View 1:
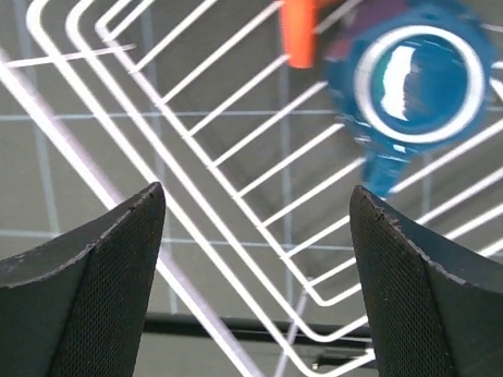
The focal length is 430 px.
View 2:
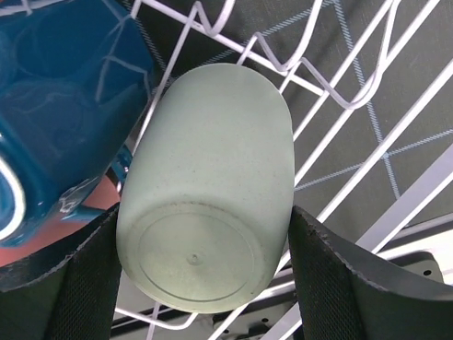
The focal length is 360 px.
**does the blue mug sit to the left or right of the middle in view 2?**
Left

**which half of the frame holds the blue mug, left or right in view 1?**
Right

